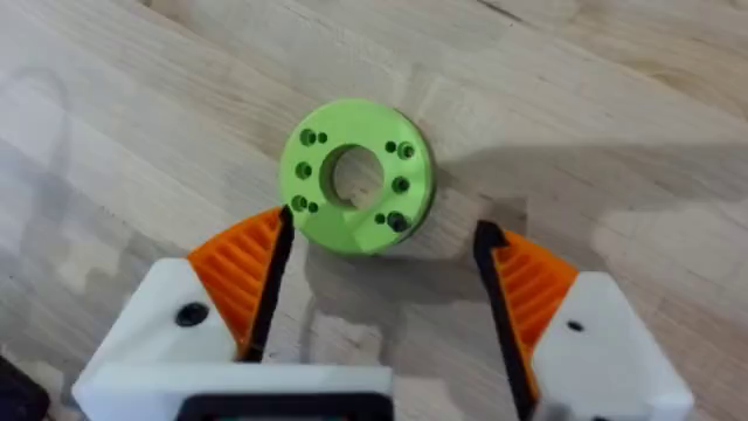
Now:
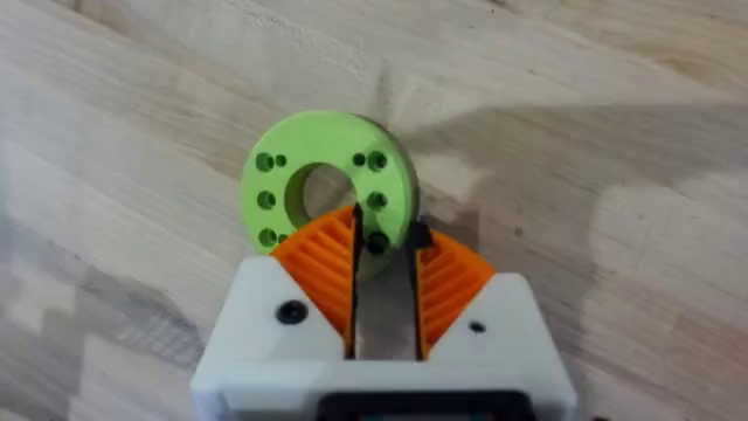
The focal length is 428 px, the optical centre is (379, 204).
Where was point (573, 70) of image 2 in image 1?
[578, 79]
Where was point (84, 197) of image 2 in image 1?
[136, 168]
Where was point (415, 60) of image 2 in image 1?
[442, 63]
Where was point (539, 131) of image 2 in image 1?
[546, 130]
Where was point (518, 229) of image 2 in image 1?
[524, 215]
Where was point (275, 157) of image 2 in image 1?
[317, 134]
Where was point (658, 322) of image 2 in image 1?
[643, 303]
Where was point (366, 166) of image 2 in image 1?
[395, 153]
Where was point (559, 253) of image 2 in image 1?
[558, 237]
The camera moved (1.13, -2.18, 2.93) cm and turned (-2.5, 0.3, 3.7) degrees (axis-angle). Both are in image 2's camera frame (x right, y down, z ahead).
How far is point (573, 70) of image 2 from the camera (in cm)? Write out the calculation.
In image 1: (578, 79)
Lens distortion: small
With the camera's turn undone = (578, 79) rotated by (2.5, -0.3, -3.7) degrees = (569, 46)
Shift in y = 46 - 70 = -24 px
Pixels from centre = 46 - 204 = -158 px
Depth = (focal length * move down - pixels from centre * move ahead) / shift = (428 * (-2.18) - (-158) * 2.93) / (-24) = (-933.04 - (-462.94)) / (-24) = -470.1 / (-24) = 19.6 cm
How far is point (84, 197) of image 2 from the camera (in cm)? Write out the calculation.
In image 1: (136, 168)
Lens distortion: small
With the camera's turn undone = (136, 168) rotated by (2.5, -0.3, -3.7) degrees = (130, 165)
Shift in x = 130 - 84 = 46 px
Pixels from centre = 130 - 379 = -249 px
Depth = (focal length * move right - pixels from centre * move ahead) / shift = (428 * 1.13 - (-249) * 2.93) / 46 = (483.64 - (-729.57)) / 46 = 1213.21 / 46 = 26.4 cm
